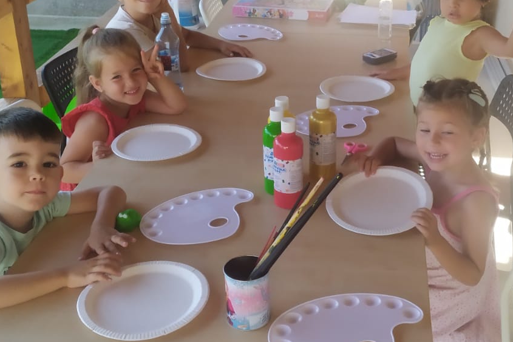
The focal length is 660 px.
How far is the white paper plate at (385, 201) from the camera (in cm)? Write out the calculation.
Edge pixels: (327, 214), (431, 190)
Physical size across the view: about 23.2 cm
Size in the image = sqrt((431 - 327)^2 + (214 - 190)^2) = 107 px
Depth = focal length * physical size / size in the image = 660 * 23.2 / 107 = 143.1 cm
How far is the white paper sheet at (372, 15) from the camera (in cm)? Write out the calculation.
Edge pixels: (340, 14), (416, 19)
Physical size across the view: about 32.0 cm
Size in the image = sqrt((416 - 340)^2 + (19 - 14)^2) = 76 px
Depth = focal length * physical size / size in the image = 660 * 32.0 / 76 = 277.9 cm
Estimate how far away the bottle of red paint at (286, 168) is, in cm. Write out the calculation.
Edge pixels: (288, 117), (288, 208)
Physical size across the view: about 18.6 cm
Size in the image = 208 - 117 = 91 px
Depth = focal length * physical size / size in the image = 660 * 18.6 / 91 = 134.9 cm
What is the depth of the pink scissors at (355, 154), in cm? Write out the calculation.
Edge pixels: (343, 148), (369, 148)
Physical size across the view: about 6.4 cm
Size in the image = 369 - 343 = 26 px
Depth = focal length * physical size / size in the image = 660 * 6.4 / 26 = 162.5 cm
